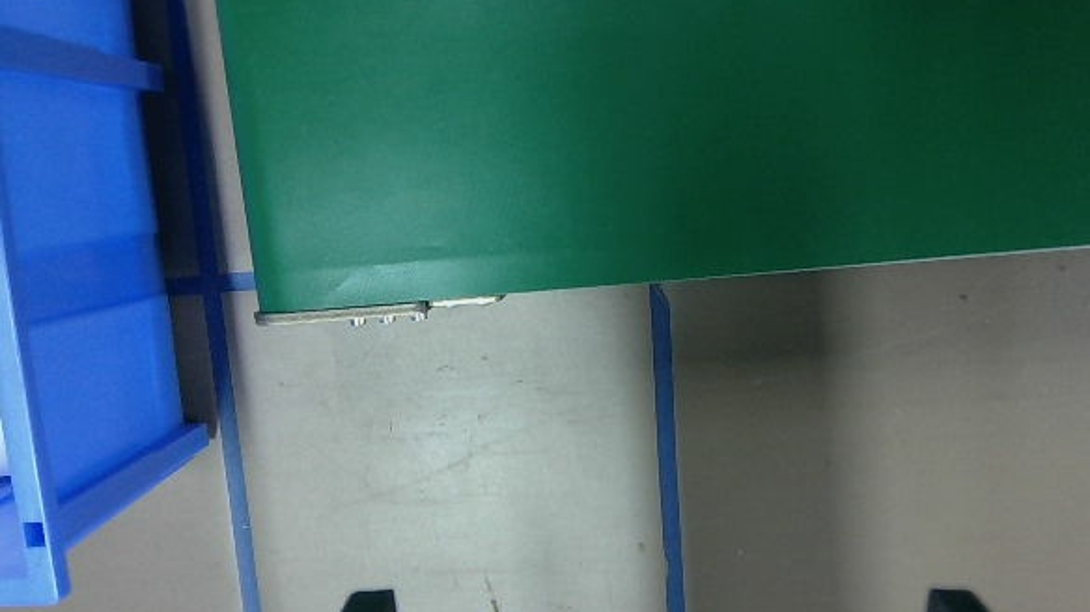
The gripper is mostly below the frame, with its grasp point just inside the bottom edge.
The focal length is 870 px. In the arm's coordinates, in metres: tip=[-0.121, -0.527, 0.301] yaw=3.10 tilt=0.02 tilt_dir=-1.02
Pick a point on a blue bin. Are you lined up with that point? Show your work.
Blue bin: at (94, 431)
Going straight down, the gripper lands at: (637, 350)
Offset right in the image ≈ -0.243 m
Offset up in the image ≈ -0.018 m
Image right, in the arm's axes = (cos(yaw), sin(yaw)) = (cos(3.10), sin(3.10)) = (-0.999, 0.042)
Image up, in the arm's axes = (-sin(yaw), cos(yaw)) = (-0.042, -0.999)
Move = offset right × image right + offset up × image up = -0.243 × (-0.999, 0.042) + (-0.018) × (-0.042, -0.999) = (0.244, 0.008) m
Target = tip + move = (-0.121, -0.527) + (0.244, 0.008) = (0.123, -0.519) m
Distance to move = √(0.244² + 0.008²) = 0.244 m
Lined up (within 0.02 m)? 0.244 ≥ 0.02, so no
